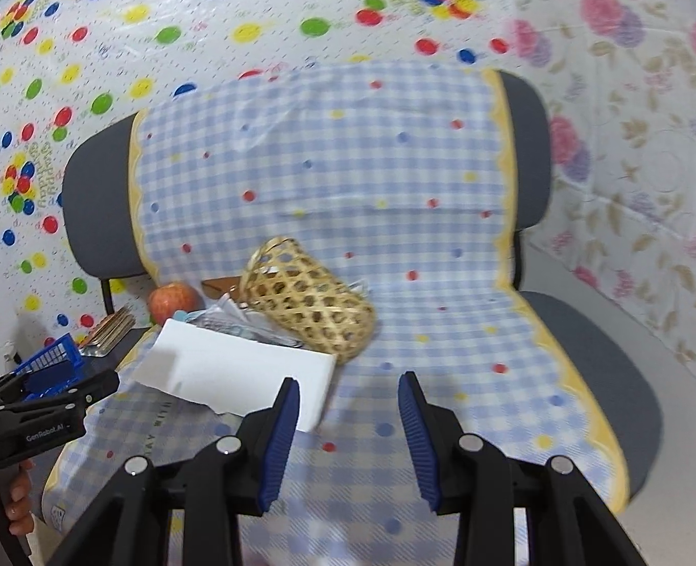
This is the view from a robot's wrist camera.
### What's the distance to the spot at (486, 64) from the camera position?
52 centimeters

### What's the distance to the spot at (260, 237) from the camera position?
42 centimeters

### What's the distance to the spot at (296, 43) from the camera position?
45 centimeters

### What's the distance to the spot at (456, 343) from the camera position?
34 centimeters

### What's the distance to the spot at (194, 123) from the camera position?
38 centimeters

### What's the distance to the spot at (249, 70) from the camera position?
45 centimeters

